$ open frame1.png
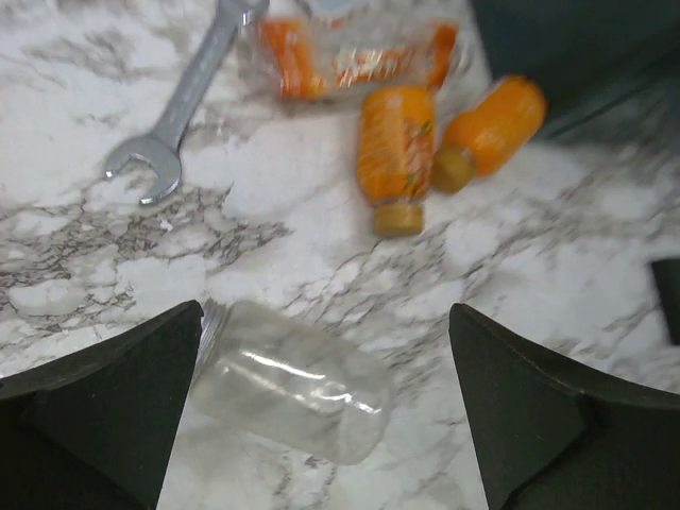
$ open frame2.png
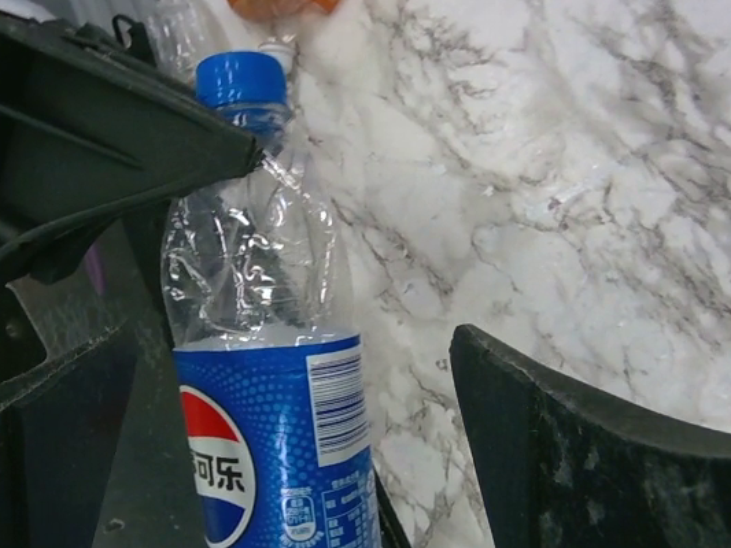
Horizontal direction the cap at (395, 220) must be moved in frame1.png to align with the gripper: left.
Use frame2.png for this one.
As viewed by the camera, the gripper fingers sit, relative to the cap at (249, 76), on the right.
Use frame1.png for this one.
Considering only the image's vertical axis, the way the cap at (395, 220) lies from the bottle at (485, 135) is down.
